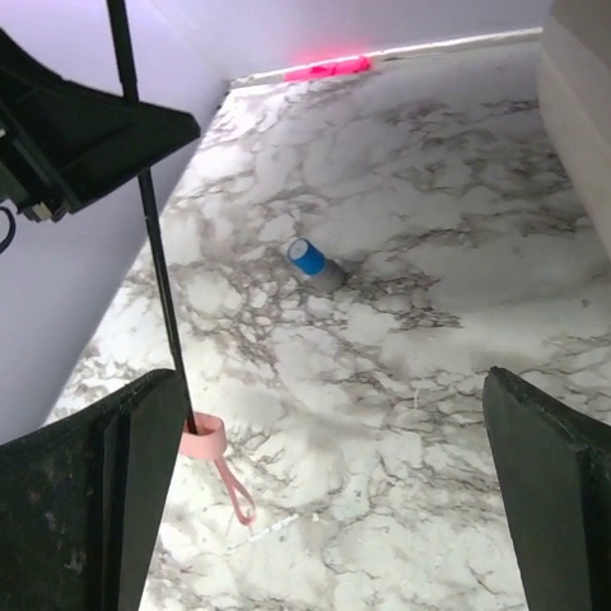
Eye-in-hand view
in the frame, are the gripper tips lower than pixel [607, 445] No.
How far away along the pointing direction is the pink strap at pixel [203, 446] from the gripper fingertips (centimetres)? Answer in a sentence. To be level with the pink strap at pixel [203, 446], the gripper must still advance 10.5 centimetres.
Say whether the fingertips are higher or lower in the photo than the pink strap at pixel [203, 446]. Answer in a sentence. In the photo, the fingertips appear higher than the pink strap at pixel [203, 446].
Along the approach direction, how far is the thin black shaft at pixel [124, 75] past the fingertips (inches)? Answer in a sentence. To be level with the thin black shaft at pixel [124, 75], the gripper must still advance 8.5 inches.
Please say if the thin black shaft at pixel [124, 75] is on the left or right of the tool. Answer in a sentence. To bring the tool in line with the thin black shaft at pixel [124, 75], nudge it left.
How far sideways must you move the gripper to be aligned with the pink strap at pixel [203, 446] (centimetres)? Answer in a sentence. Compared with the fingertips, the pink strap at pixel [203, 446] sits off to the side by 10.5 centimetres to the left.
